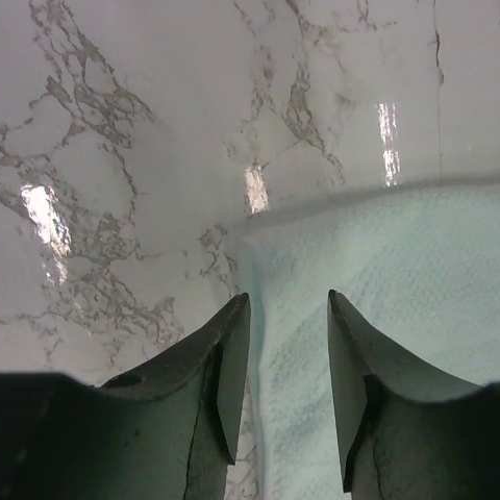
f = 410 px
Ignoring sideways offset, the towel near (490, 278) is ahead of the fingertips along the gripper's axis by 5.5cm.
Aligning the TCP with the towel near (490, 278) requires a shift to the right.
